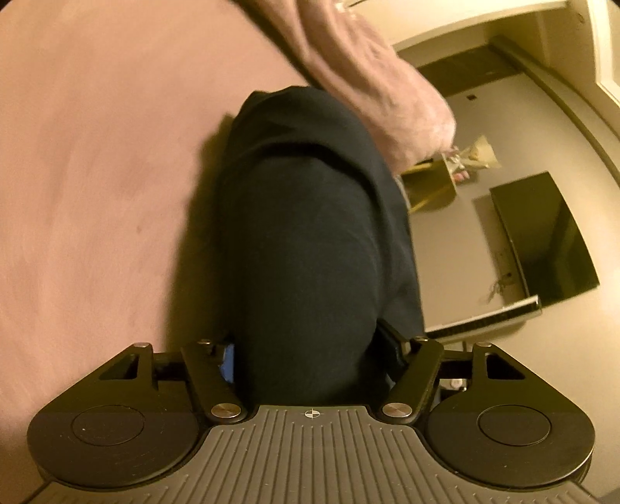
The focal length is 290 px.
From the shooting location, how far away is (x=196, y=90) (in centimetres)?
23.3

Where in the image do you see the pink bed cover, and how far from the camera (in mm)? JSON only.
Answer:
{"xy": [97, 174], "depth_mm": 137}

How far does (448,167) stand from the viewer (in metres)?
1.87

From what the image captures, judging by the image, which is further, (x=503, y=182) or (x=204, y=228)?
(x=503, y=182)

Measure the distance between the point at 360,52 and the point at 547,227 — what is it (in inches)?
72.97

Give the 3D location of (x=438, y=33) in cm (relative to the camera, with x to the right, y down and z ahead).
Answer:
(92.0, -161.6, 147.9)

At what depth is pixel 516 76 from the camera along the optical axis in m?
2.13

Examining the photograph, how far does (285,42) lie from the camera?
45.2cm

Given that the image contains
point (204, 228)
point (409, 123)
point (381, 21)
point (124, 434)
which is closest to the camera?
point (124, 434)

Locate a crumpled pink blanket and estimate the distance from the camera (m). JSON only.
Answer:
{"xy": [368, 77], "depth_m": 0.481}

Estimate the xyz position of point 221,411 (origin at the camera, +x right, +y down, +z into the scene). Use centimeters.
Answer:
(-2.1, 3.7, 6.1)

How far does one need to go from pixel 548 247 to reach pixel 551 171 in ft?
2.37

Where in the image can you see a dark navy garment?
(310, 233)

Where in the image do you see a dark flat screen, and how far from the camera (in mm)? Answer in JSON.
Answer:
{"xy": [550, 240], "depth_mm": 1465}

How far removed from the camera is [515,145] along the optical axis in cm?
193.1

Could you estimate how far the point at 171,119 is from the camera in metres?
0.20

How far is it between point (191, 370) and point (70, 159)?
147 mm

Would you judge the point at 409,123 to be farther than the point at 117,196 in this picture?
Yes

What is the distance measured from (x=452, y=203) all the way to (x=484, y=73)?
1.93 m

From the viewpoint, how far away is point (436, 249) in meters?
2.07

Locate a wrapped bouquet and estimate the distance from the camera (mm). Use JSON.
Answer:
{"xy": [473, 159], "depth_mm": 1860}

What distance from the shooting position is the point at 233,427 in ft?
0.18
